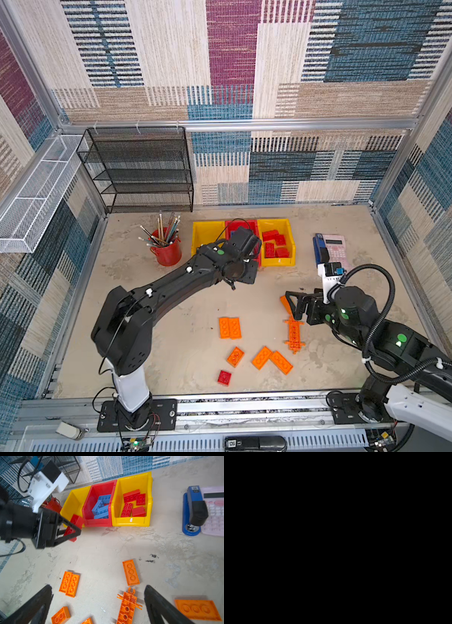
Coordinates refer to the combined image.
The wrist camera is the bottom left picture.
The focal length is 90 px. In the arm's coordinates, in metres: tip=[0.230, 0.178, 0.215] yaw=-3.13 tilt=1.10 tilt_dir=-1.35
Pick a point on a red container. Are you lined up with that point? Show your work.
Red container: at (92, 523)
Where the gripper would land if lowered straight down: (125, 601)
Error right in the image ≈ -0.082 m
Error up in the image ≈ 0.249 m
Image right, in the arm's axes = (cos(yaw), sin(yaw)) = (cos(-3.13), sin(-3.13)) = (-1.000, -0.012)
Image up, in the arm's axes = (-sin(yaw), cos(yaw)) = (0.012, -1.000)
Move = error right × image right + error up × image up = -0.082 × (-1.000, -0.012) + 0.249 × (0.012, -1.000) = (0.085, -0.248) m
New position = tip + move = (0.230, 0.178) + (0.085, -0.248) = (0.315, -0.070) m
Length of the move = √(0.085² + (-0.248)²) = 0.262 m
Lined up (within 0.02 m)? 0.262 ≥ 0.02, so no
